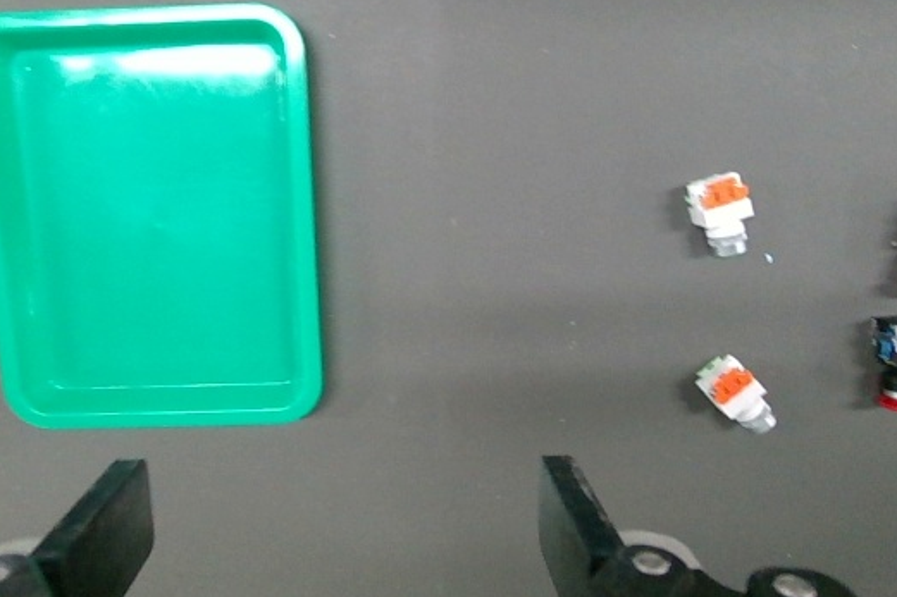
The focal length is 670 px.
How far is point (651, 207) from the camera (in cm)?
54.3
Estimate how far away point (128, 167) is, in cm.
54.3
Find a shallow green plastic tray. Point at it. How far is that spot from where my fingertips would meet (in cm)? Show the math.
Where the fingertips would meet: at (347, 502), depth ≈ 16.4 cm
Shallow green plastic tray: at (140, 138), depth ≈ 53.9 cm
Forward = object depth − fingertip depth = 53.9 − 16.4 = 37.5 cm
Right of the fingertips ≈ -19.1 cm
Down from the fingertips ≈ -15.3 cm
Straight-line distance = √(forward² + right² + down²) = √(37.5² + (-19.1)² + (-15.3)²) = 44.8 cm
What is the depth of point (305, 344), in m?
0.54
